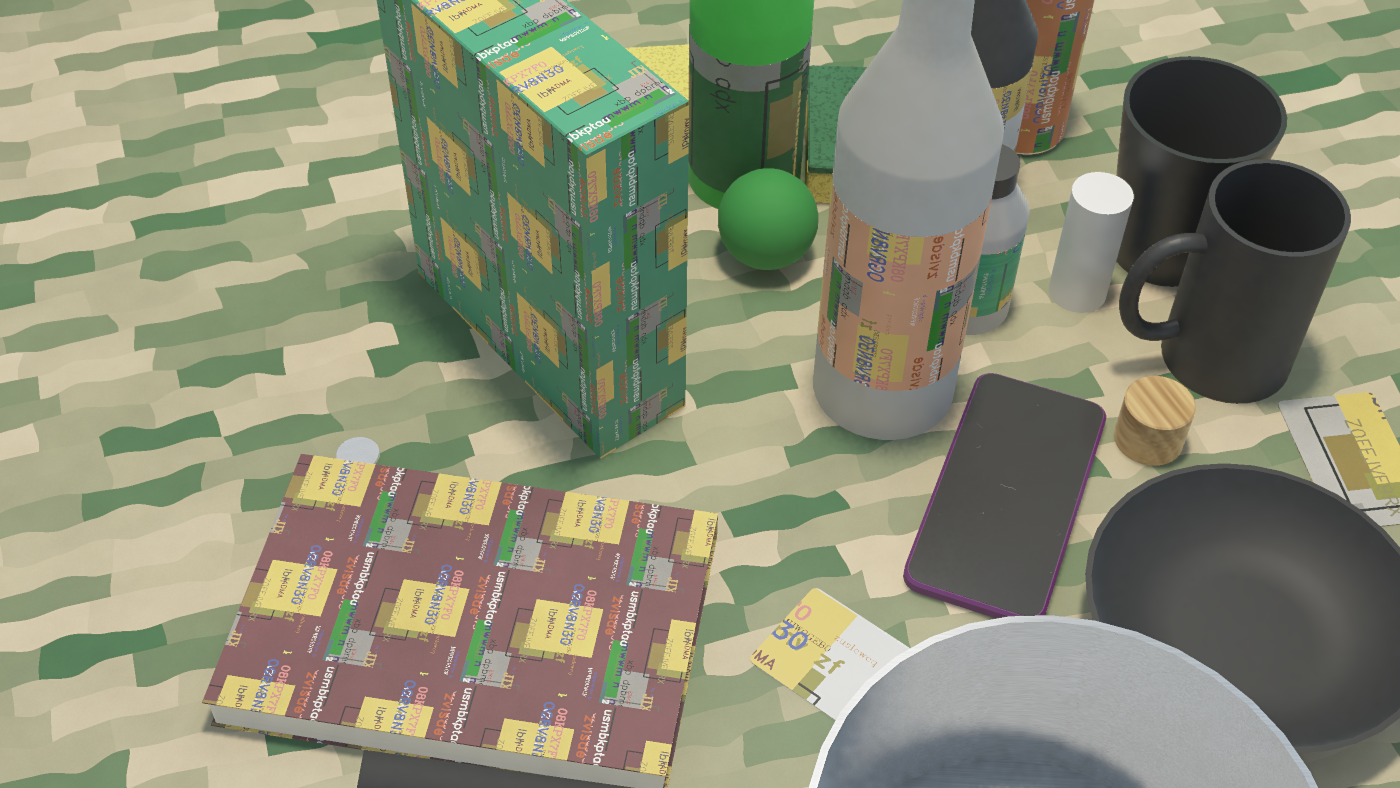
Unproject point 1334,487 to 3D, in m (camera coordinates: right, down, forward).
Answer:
(0.327, 0.048, 0.912)

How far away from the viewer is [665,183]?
0.806m

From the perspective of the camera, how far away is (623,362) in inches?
34.45

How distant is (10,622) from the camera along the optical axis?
84.9cm

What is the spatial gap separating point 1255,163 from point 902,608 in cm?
29.3

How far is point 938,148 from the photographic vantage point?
2.561 feet

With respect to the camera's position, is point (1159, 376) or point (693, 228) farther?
point (693, 228)

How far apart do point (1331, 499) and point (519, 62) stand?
1.461ft

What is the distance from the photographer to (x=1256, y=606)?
86.0cm

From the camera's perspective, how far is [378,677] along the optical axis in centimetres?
80.8

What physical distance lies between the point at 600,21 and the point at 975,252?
403 mm

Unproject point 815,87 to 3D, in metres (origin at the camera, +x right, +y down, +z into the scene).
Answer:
(0.070, -0.185, 1.064)

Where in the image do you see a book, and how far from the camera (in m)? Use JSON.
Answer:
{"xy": [470, 623], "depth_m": 0.827}

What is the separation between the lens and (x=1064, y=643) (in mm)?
732

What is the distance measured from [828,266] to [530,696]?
254 mm

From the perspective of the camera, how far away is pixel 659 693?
31.68 inches

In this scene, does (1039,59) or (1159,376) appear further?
(1039,59)

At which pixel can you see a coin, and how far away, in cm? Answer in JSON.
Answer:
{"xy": [359, 450], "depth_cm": 91.7}
